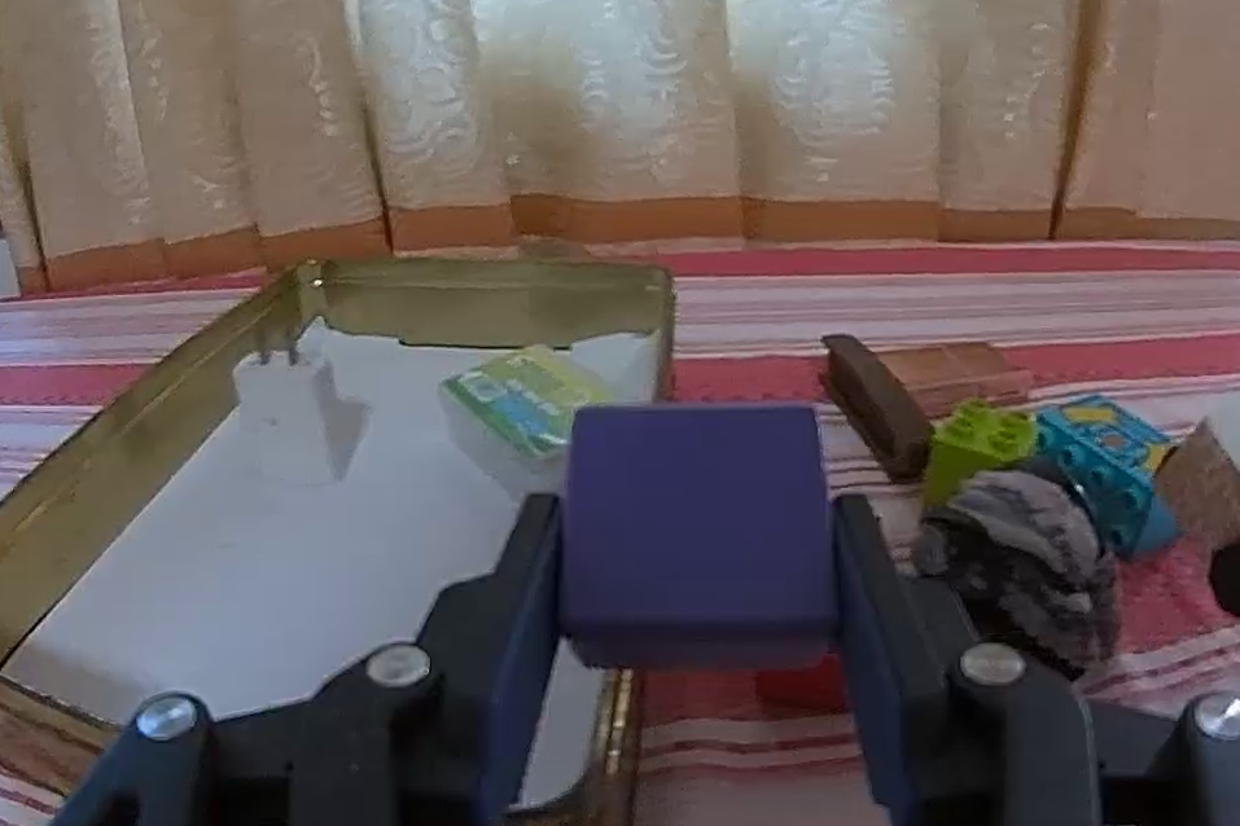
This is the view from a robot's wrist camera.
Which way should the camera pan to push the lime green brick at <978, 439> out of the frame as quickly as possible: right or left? left
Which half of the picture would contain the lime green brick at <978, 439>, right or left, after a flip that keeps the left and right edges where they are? right
